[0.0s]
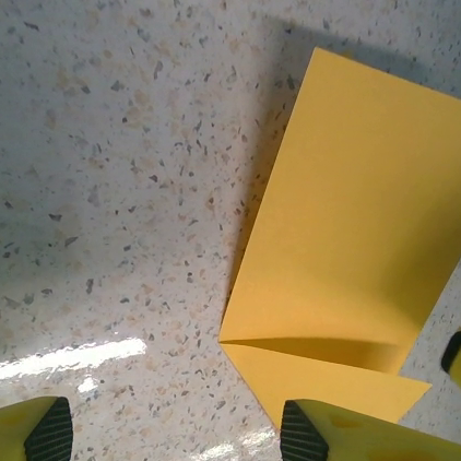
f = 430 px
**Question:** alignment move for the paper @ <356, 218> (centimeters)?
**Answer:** Right 6.4 centimetres and up 1.8 centimetres.

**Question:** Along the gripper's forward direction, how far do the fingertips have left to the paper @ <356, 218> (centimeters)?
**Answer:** 7.5 centimetres.

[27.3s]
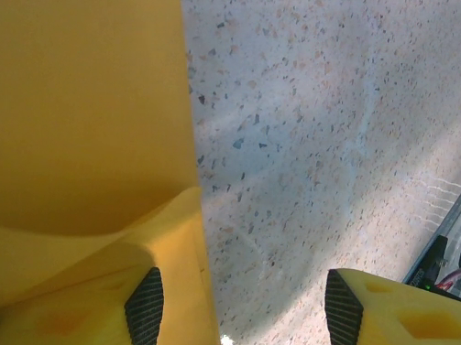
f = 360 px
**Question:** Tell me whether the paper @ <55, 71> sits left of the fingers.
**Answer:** Yes.

